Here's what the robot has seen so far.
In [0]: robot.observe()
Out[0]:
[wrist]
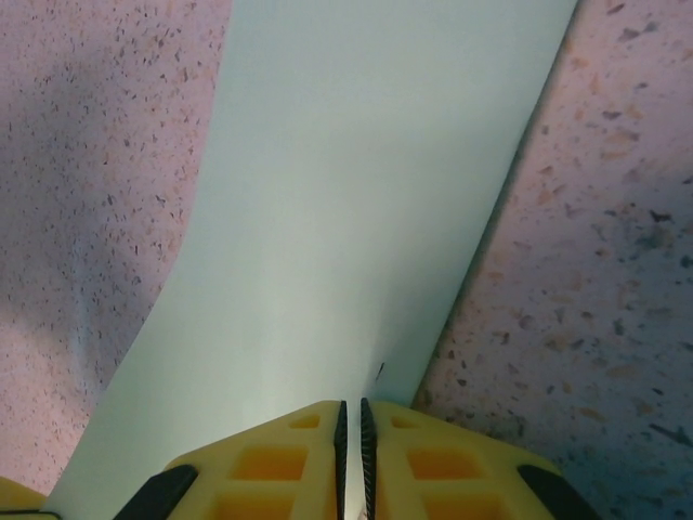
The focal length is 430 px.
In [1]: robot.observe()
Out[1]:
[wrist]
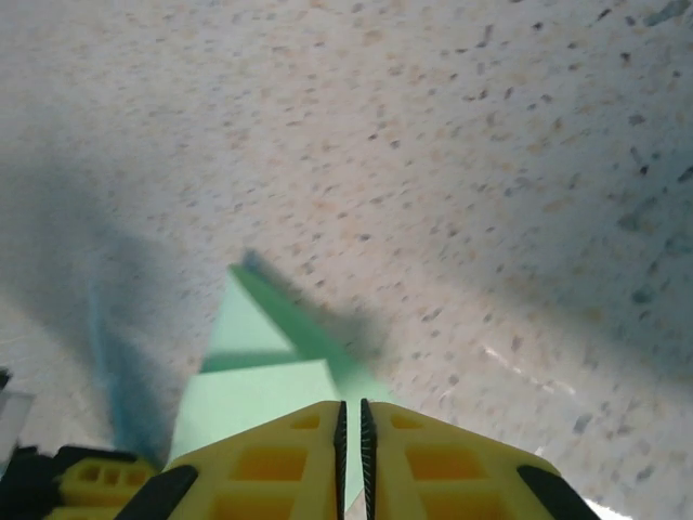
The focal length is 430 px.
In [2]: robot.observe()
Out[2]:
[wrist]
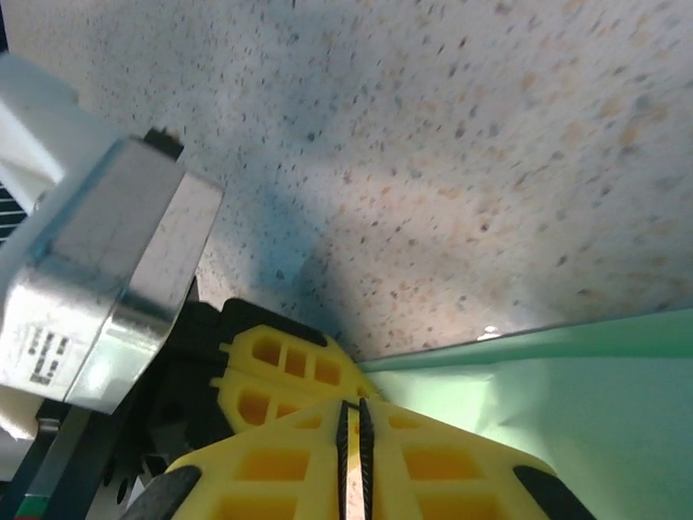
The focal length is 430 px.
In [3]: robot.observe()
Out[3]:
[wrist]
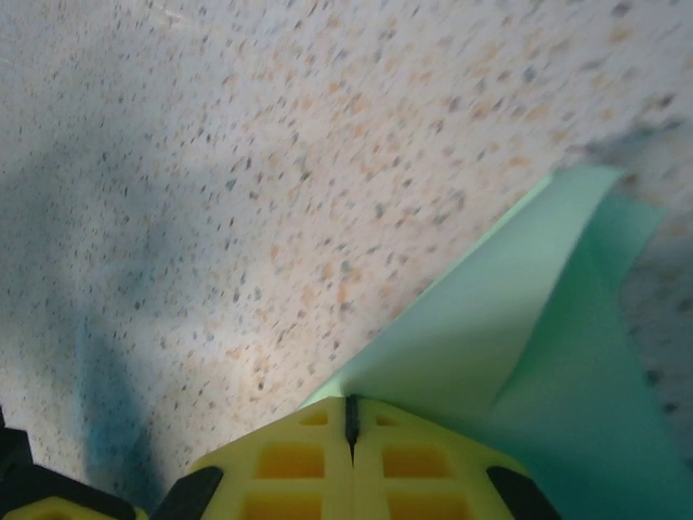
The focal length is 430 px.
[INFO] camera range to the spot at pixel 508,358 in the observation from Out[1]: 11.7 centimeters.
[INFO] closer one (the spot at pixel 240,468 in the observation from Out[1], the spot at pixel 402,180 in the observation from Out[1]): The spot at pixel 240,468 in the observation from Out[1].
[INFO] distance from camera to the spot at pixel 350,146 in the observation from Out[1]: 14.0 centimeters.
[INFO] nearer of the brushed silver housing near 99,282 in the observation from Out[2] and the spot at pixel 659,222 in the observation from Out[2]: The brushed silver housing near 99,282 in the observation from Out[2].
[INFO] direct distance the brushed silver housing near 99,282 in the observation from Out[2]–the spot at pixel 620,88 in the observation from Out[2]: 10.8 centimeters.
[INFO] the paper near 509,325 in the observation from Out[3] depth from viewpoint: 7.6 centimeters.
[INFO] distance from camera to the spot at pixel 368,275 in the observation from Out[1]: 14.2 centimeters.
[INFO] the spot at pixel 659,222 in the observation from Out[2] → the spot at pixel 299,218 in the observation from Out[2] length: 12.1 centimeters.
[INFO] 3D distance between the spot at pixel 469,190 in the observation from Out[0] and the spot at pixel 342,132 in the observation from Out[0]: 3.5 centimeters.
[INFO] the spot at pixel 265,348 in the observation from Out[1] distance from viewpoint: 16.3 centimeters.
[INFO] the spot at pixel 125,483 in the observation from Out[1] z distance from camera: 22.7 centimeters.
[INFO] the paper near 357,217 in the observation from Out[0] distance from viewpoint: 9.9 centimeters.
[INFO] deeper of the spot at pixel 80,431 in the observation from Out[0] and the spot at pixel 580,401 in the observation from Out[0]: The spot at pixel 80,431 in the observation from Out[0].
